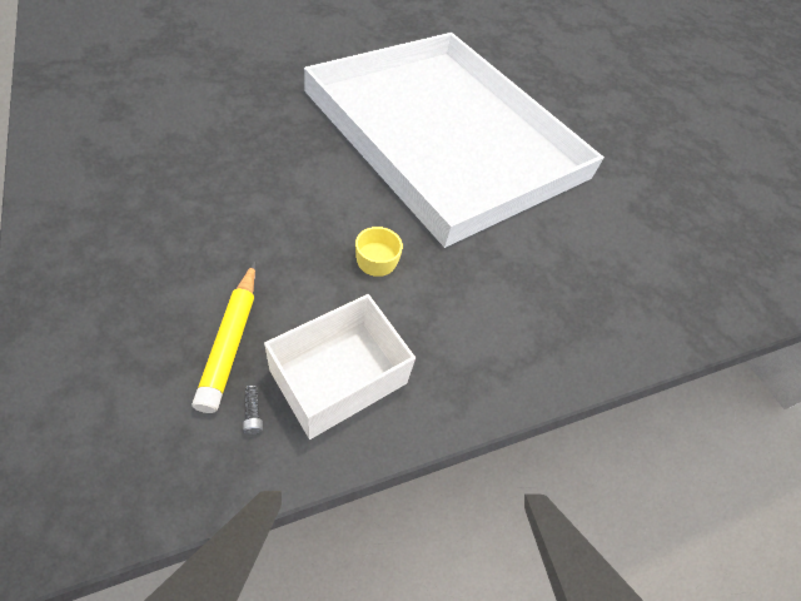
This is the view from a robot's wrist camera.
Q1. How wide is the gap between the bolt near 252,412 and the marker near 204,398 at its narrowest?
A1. 1.3 cm

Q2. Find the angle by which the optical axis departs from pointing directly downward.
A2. 35°

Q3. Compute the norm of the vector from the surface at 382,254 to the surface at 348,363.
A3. 10.4 cm

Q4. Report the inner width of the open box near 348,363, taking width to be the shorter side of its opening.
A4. 5.5 cm

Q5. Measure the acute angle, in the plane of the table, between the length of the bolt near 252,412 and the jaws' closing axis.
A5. 77°

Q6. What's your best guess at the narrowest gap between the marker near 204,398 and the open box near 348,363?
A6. 2.4 cm

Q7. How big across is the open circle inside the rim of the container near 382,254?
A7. 3.4 cm

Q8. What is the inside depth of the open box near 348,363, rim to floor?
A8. 3.8 cm

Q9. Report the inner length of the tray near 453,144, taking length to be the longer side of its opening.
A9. 24.4 cm

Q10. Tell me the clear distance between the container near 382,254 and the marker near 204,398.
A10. 7.9 cm

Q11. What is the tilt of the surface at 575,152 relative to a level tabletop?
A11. 89°

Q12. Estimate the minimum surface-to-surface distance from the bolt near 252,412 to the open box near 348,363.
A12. 1.3 cm

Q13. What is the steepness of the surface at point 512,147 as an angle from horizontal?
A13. 0°

